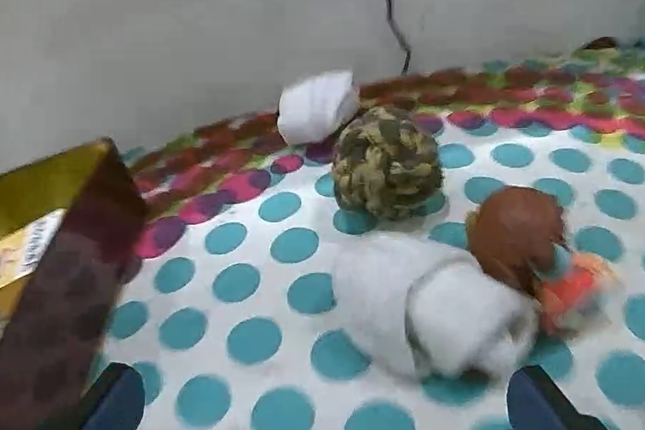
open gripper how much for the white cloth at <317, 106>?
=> approximately 5.2 cm
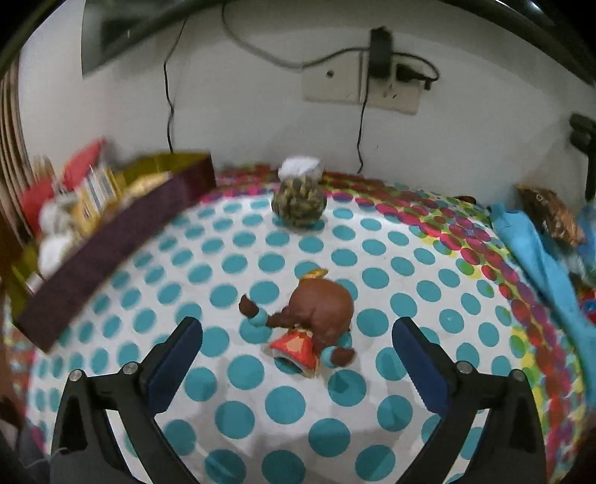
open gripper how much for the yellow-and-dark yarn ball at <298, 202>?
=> approximately 4.8 cm
